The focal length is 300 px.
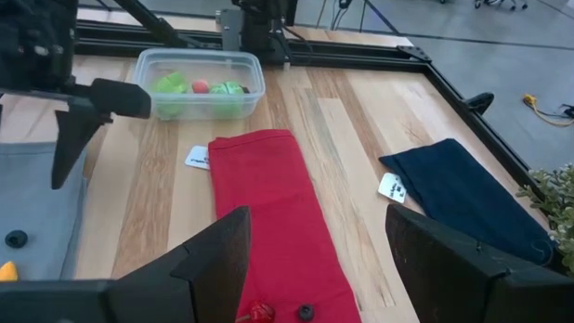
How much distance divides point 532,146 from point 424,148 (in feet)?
7.28

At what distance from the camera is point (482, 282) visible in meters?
0.06

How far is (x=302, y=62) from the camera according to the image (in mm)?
592

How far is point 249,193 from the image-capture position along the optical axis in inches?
13.71

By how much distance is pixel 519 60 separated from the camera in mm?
3139

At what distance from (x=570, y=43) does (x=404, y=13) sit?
2.22 metres

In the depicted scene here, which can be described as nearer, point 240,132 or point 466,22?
point 240,132

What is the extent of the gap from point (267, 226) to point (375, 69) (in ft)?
1.50

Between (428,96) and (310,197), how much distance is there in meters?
0.38

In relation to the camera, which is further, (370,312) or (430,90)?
(430,90)

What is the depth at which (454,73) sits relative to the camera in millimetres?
2683

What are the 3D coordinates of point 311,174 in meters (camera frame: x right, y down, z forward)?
(0.032, 0.018, 0.396)

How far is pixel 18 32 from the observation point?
0.20 metres

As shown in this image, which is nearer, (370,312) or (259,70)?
(370,312)

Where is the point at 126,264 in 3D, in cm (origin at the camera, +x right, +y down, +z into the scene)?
(-15.0, 9.7, 28.1)

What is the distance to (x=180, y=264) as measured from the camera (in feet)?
0.21

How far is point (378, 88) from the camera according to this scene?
0.58 m

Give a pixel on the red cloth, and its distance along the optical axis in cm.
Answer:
(270, 209), 33.9 cm
